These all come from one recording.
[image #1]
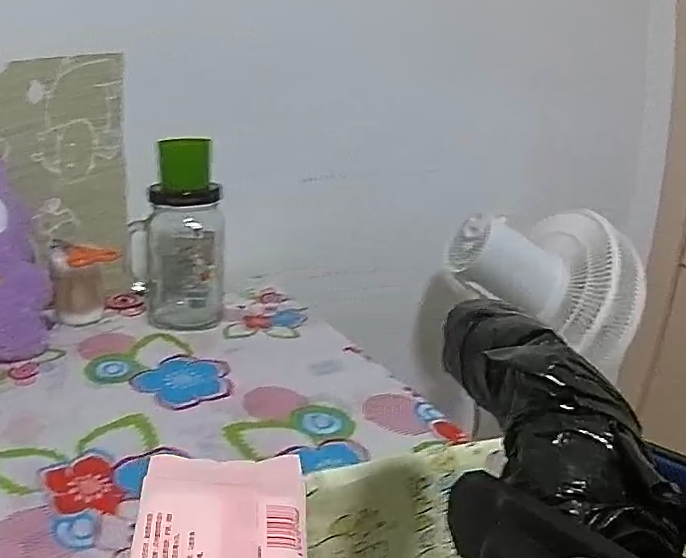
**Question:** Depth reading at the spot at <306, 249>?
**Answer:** 83.4 cm.

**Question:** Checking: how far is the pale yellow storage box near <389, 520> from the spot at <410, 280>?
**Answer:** 70.1 cm.

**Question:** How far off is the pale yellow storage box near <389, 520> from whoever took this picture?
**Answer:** 25.9 cm.

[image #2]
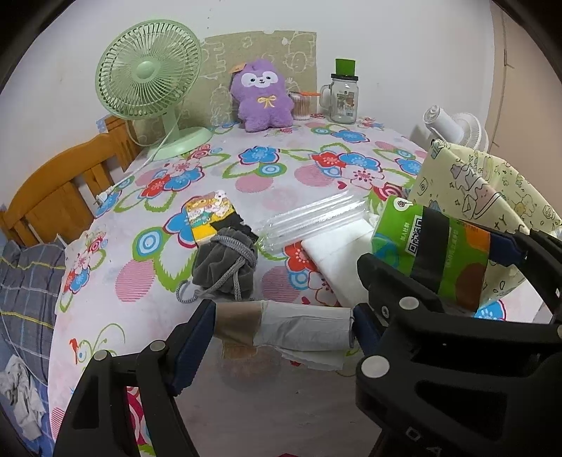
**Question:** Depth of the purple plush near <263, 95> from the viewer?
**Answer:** 42.4 cm.

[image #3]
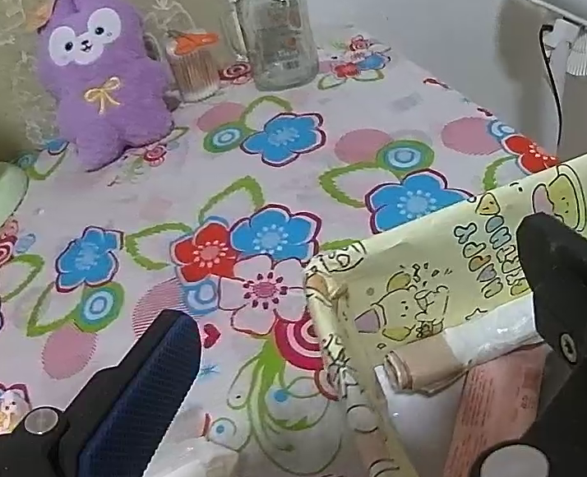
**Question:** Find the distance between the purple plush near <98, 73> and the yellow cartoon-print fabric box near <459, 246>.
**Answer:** 44.8 cm.

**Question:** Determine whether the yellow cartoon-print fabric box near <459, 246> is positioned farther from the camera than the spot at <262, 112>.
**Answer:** No.

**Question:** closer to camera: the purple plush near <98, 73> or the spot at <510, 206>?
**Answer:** The spot at <510, 206>.

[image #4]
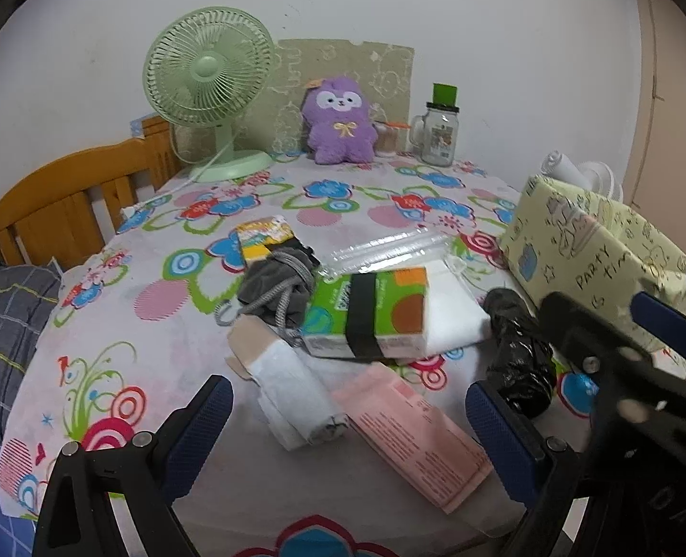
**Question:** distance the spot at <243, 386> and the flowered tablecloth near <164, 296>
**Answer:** 12.7 cm.

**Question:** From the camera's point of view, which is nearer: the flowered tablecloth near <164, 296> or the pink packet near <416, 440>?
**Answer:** The pink packet.

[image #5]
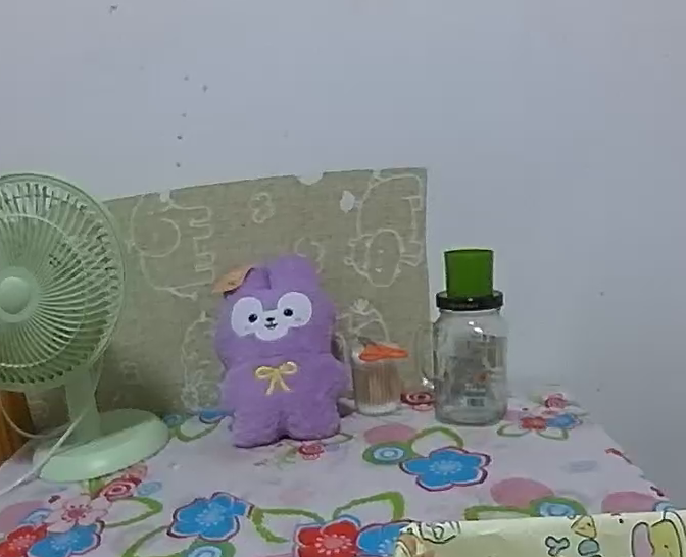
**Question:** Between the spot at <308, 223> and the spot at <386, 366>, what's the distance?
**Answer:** 20.7 cm.

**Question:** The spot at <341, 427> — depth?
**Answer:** 69.6 cm.

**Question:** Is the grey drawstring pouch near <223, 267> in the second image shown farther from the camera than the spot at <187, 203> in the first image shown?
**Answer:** No.

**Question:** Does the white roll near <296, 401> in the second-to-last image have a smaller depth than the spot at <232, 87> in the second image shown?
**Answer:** Yes.

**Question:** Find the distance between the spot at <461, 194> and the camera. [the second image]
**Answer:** 14.6 cm.

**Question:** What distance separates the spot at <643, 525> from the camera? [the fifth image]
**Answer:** 26.4 cm.

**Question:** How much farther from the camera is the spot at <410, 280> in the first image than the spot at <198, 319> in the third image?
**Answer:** 59.3 cm.

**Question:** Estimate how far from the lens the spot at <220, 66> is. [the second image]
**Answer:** 42.7 cm.

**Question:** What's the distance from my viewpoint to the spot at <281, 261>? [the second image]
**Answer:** 20.1 cm.

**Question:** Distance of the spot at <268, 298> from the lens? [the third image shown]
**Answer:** 35.1 cm.

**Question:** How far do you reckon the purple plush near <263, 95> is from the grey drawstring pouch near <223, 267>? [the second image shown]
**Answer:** 45.9 cm.

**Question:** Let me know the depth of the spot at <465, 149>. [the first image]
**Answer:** 93.0 cm.

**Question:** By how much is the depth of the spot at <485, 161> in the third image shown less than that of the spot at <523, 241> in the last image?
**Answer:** 39.2 cm.

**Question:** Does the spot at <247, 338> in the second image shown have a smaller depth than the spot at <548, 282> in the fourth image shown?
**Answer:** Yes.

